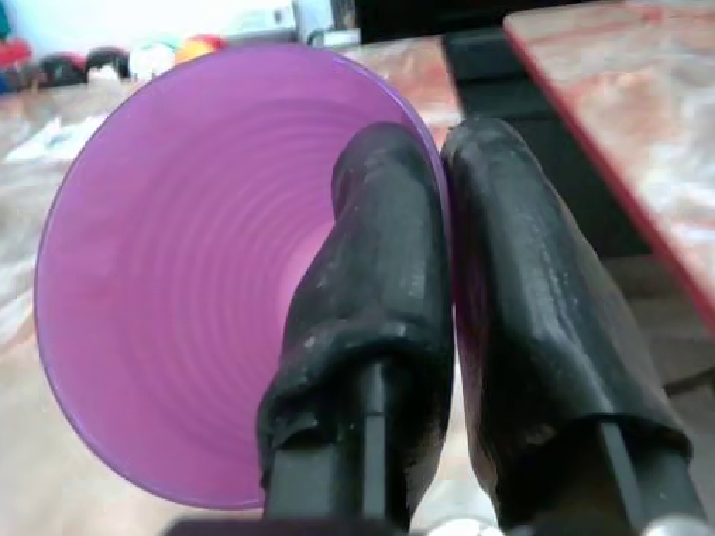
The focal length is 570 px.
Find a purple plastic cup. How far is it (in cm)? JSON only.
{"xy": [189, 220], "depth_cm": 12.1}
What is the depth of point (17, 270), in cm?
43.3
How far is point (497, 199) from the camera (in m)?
0.07
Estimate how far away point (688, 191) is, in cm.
37.5
